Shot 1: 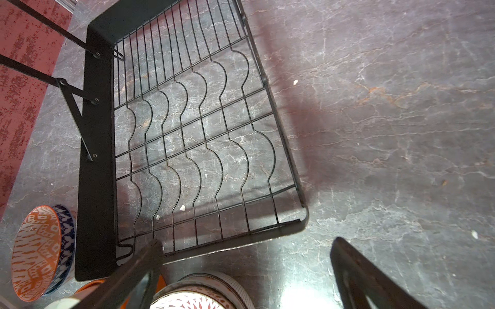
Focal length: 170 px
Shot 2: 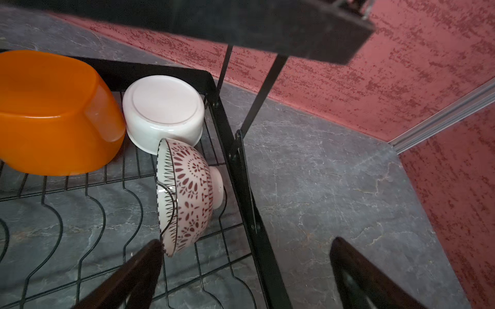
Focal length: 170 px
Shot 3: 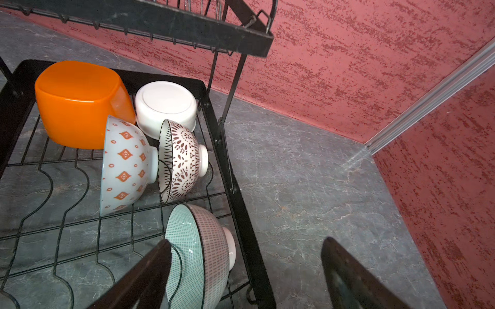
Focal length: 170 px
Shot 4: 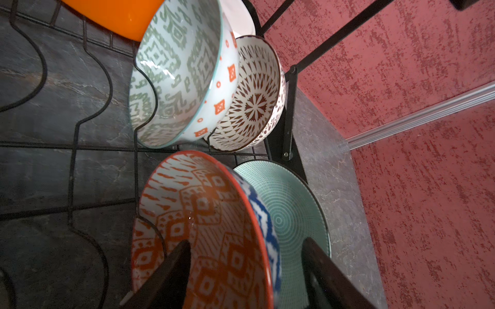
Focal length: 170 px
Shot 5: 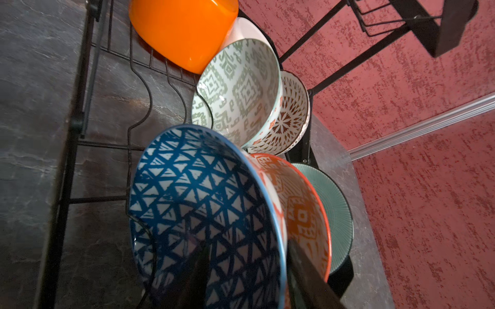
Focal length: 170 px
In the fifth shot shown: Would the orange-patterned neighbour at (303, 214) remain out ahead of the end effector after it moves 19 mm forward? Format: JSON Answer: {"result": true}
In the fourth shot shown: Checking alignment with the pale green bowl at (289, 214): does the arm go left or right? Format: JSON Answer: {"result": "right"}
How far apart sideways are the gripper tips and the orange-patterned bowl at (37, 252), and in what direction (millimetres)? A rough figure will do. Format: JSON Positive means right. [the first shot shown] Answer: {"right_mm": -257}
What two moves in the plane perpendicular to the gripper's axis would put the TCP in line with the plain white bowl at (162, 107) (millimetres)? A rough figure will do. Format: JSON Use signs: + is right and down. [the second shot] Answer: {"right_mm": -103, "down_mm": -32}
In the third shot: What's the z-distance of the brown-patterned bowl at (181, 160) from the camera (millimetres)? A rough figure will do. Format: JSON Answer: {"result_mm": 214}
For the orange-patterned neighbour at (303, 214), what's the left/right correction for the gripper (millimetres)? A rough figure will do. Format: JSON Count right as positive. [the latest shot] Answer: {"right_mm": 43}
